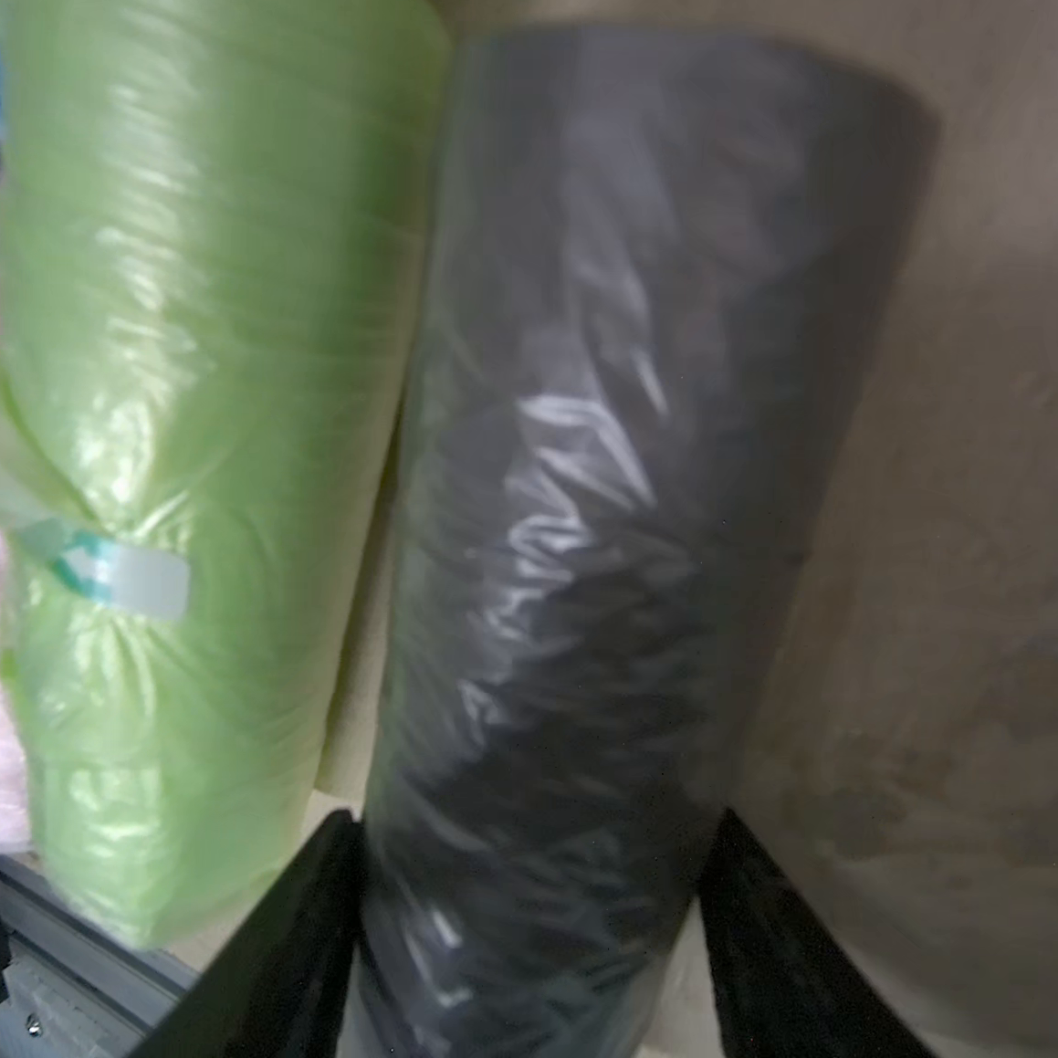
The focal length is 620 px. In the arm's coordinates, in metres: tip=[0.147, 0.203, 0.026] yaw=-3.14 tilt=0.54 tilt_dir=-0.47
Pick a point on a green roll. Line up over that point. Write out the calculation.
Green roll: pixel (196, 437)
Spot straight below the gripper: (534, 857)
Error right in the image ~ -0.033 m
Error up in the image ~ 0.062 m
Image right, in the arm's axes = (cos(yaw), sin(yaw)) = (cos(-3.14), sin(-3.14)) = (-1.000, -0.002)
Image up, in the arm's axes = (-sin(yaw), cos(yaw)) = (0.002, -1.000)
Move = error right * image right + error up * image up = -0.033 * (-1.000, -0.002) + 0.062 * (0.002, -1.000) = (0.033, -0.062) m
New position = tip + move = (0.147, 0.203) + (0.033, -0.062) = (0.180, 0.141) m
Length of the move = sqrt(0.033**2 + (-0.062)**2) = 0.070 m
Lined up before moving (within 0.02 m)? 0.070 >= 0.02, so no
